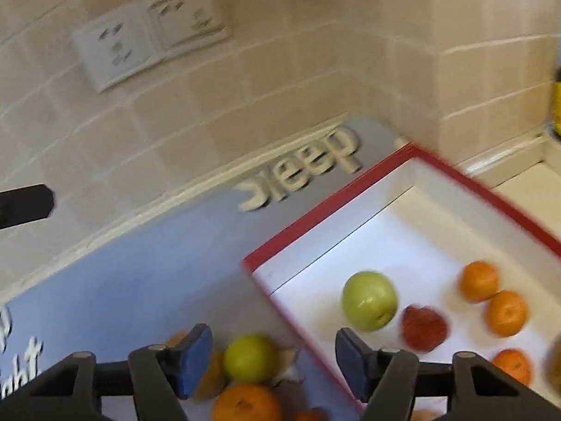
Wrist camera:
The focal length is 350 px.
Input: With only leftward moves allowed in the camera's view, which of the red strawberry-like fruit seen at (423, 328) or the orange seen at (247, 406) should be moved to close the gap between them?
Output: the red strawberry-like fruit
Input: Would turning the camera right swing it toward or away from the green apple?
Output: toward
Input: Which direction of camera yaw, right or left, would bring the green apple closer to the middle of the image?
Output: right
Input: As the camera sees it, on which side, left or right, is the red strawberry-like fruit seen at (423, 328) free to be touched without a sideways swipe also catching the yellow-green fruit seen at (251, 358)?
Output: right
